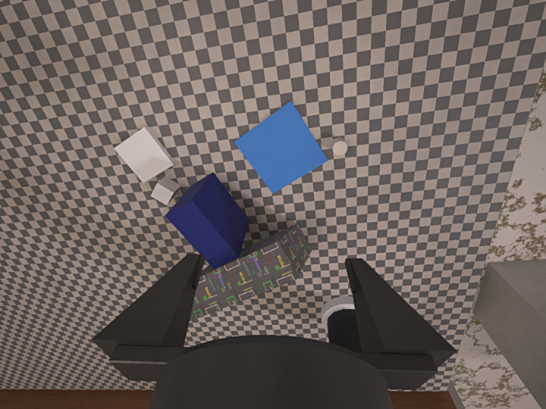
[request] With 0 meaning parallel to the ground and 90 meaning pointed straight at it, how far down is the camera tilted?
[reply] 61°
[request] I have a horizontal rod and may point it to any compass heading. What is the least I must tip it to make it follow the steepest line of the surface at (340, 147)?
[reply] 0°
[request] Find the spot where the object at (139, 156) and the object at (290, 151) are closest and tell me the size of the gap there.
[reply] 9.3 centimeters
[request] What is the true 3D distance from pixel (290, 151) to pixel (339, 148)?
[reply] 6.3 centimeters
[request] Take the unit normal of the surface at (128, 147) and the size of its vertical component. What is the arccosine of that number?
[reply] 0°
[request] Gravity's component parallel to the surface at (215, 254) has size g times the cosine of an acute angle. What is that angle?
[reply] 90°
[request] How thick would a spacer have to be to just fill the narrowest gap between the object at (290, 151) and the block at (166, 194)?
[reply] 10.9 centimeters
